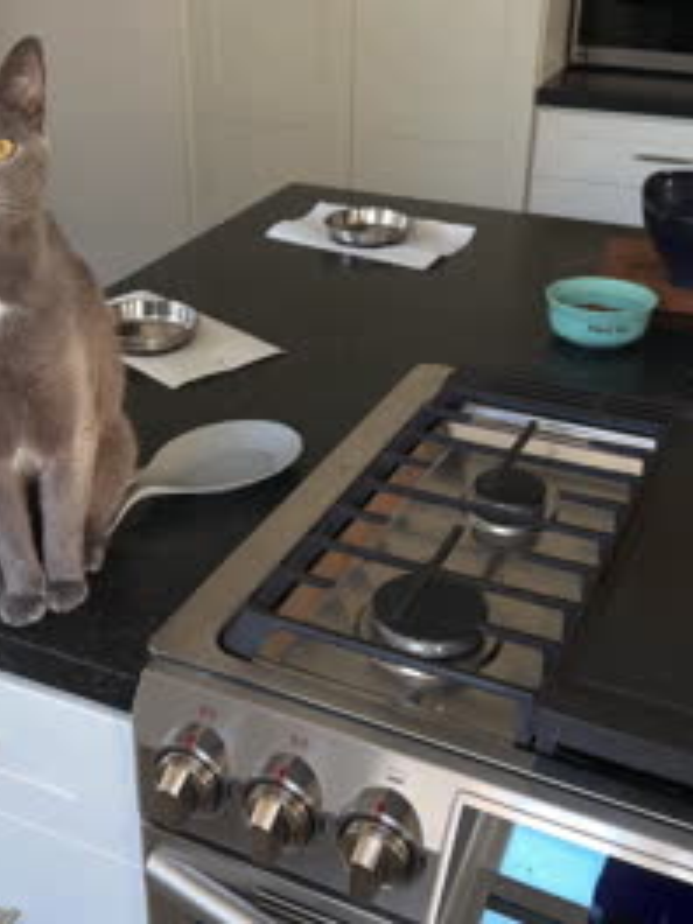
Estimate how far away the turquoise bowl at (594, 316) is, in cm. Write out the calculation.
Opposite edges: (545, 308), (658, 308)
True span ~ 13.8 cm
Apparent span = 658 - 545 = 113 px
Focal length ~ 1170 px
Depth = focal length * true span / apparent span = 1170 * 13.8 / 113 = 142.9 cm
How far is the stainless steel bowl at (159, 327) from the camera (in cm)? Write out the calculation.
Opposite edges: (115, 323), (199, 323)
True span ~ 10.7 cm
Apparent span = 199 - 115 = 84 px
Depth = focal length * true span / apparent span = 1170 * 10.7 / 84 = 149.0 cm
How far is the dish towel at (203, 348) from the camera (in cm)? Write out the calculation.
Opposite edges: (114, 296), (257, 362)
True span ~ 19.2 cm
Apparent span = sqrt((257 - 114)**2 + (362 - 296)**2) = 157 px
Depth = focal length * true span / apparent span = 1170 * 19.2 / 157 = 143.1 cm
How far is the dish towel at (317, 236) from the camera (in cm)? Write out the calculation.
Opposite edges: (277, 221), (463, 250)
True span ~ 29.1 cm
Apparent span = sqrt((463 - 277)**2 + (250 - 221)**2) = 188 px
Depth = focal length * true span / apparent span = 1170 * 29.1 / 188 = 181.1 cm
